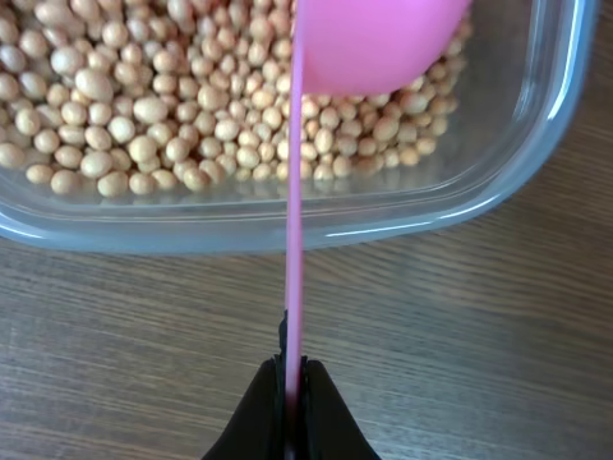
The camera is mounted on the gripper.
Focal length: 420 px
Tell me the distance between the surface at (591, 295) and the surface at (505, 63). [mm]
Close to 117 millimetres.
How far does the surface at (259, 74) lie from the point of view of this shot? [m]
About 0.158 metres from the camera.
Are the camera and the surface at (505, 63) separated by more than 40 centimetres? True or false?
False.
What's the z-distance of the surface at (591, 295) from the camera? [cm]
It's about 20.0 centimetres away.
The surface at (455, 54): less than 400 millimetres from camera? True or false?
True.
